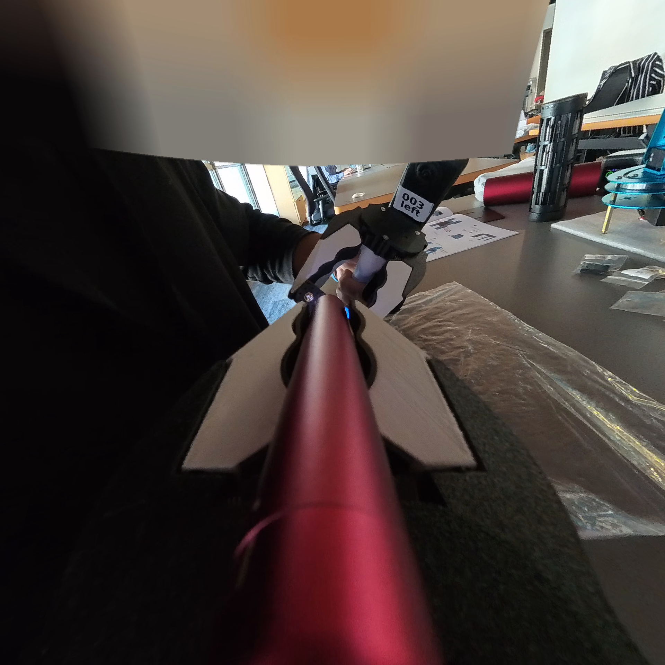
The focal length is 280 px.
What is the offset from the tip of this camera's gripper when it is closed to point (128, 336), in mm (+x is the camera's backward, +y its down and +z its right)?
(-29, 18, -132)

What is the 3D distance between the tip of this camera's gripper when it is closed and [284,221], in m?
0.320

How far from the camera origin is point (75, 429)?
0.145 meters

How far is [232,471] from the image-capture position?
0.204 feet

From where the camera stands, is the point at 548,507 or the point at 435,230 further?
the point at 435,230

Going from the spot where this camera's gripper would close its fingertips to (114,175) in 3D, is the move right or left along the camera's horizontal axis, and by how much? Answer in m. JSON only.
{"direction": "left", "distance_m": 0.147}

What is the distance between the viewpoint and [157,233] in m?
0.217

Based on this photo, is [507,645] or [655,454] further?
[655,454]

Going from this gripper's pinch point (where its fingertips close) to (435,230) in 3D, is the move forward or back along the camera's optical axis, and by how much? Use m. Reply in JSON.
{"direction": "forward", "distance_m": 0.459}

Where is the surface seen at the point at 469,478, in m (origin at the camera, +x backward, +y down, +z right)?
(-0.060, 0.032, 0.030)

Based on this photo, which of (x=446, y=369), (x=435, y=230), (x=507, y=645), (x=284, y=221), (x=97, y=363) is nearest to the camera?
(x=507, y=645)

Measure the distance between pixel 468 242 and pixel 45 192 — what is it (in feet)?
1.814

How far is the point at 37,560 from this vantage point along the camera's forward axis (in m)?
0.127

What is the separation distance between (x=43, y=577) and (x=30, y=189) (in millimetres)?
190

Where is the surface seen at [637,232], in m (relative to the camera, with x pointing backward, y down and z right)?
(-0.385, -0.138, 0.421)

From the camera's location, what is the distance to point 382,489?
4.8cm

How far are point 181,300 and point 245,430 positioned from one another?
19.2 centimetres

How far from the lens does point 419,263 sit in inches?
10.73

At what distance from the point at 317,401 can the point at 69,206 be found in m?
0.202

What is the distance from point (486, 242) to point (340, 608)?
56.8cm

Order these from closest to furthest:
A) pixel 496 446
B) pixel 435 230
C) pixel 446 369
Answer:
pixel 496 446, pixel 446 369, pixel 435 230

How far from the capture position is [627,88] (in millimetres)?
2343

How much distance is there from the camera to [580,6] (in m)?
4.389

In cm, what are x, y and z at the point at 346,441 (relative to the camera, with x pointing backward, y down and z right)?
(-5.2, 2.0, 0.3)

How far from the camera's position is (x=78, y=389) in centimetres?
15.0

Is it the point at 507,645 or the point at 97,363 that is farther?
the point at 97,363

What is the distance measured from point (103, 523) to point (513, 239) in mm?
590
